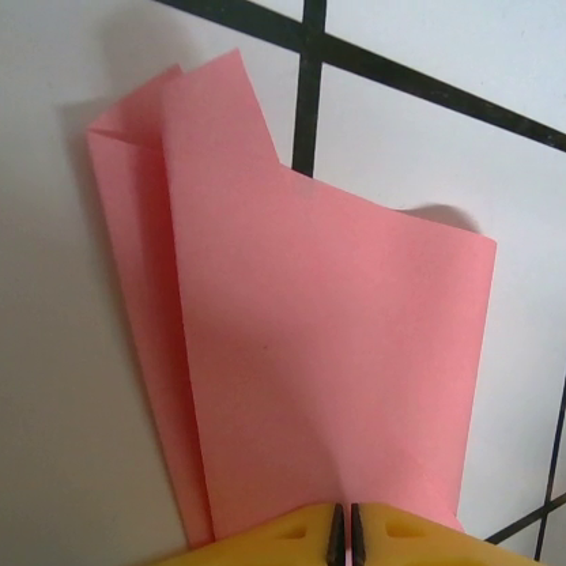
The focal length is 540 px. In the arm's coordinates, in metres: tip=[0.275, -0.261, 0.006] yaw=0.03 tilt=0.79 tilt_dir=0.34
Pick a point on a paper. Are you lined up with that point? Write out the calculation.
Paper: at (334, 309)
Where the gripper would land if lowered straight down: (337, 519)
Error right in the image ≈ -0.002 m
Error up in the image ≈ 0.038 m
Image right, in the arm's axes = (cos(yaw), sin(yaw)) = (cos(0.03), sin(0.03)) = (1.000, 0.030)
Image up, in the arm's axes = (-sin(yaw), cos(yaw)) = (-0.030, 1.000)
Move = error right · image right + error up · image up = -0.002 · (1.000, 0.030) + 0.038 · (-0.030, 1.000) = (-0.003, 0.038) m
Goal = tip + move = (0.275, -0.261) + (-0.003, 0.038) = (0.272, -0.223) m
Distance to move = √((-0.003)² + 0.038²) = 0.038 m
Lined up (within 0.02 m)? 0.038 ≥ 0.02, so no
